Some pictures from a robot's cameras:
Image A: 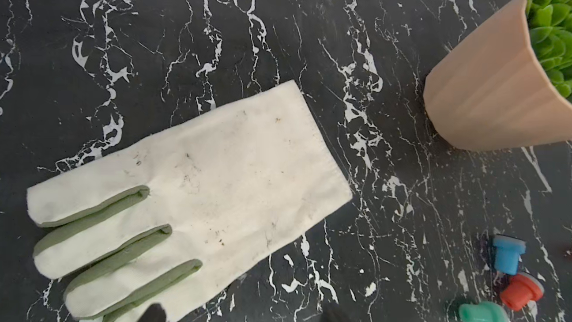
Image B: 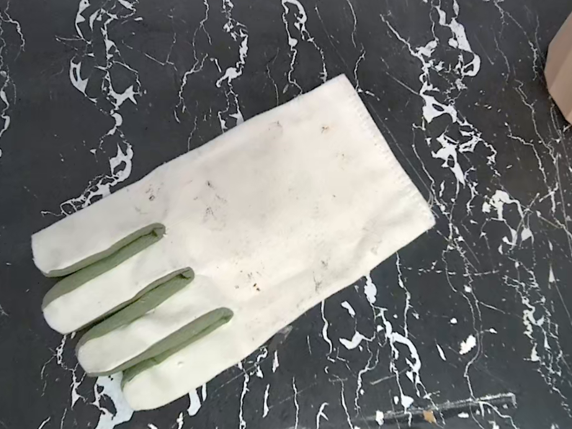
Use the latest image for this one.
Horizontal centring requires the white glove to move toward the right.
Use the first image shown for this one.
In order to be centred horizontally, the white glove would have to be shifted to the right.
